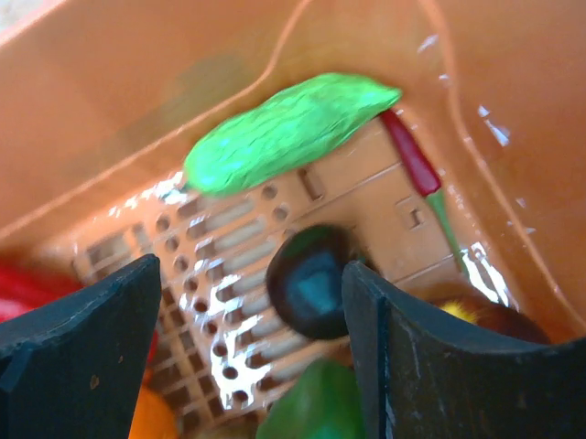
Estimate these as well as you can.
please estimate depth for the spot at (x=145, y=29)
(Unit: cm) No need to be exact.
15 cm
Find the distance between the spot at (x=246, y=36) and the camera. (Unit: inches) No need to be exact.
7 in
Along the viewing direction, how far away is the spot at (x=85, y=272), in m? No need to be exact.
0.27 m
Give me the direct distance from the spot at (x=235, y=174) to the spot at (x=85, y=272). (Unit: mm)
141 mm
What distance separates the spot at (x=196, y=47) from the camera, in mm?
176 mm
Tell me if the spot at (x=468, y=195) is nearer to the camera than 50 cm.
yes
